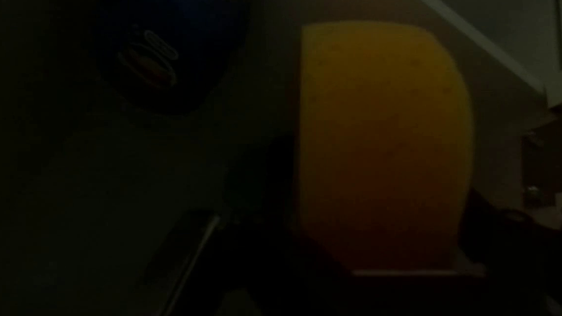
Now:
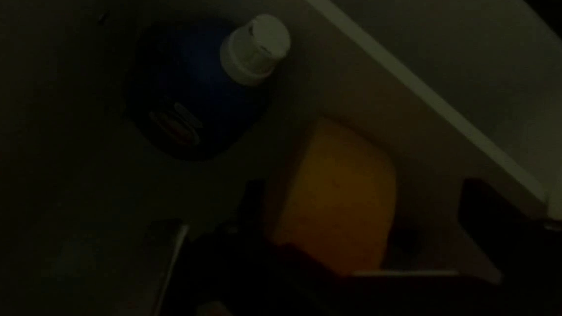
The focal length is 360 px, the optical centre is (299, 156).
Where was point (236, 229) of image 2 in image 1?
on the gripper
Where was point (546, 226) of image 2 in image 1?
on the gripper
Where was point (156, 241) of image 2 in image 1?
on the gripper
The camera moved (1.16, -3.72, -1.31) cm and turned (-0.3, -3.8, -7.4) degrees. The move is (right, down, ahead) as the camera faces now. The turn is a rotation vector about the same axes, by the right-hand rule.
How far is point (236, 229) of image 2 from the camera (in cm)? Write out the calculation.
Match in image 1: it moves with the camera, so can't triangulate
Estimated depth: about 11.4 cm
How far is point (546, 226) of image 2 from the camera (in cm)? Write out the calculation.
Match in image 1: it moves with the camera, so can't triangulate
Estimated depth: about 11.5 cm
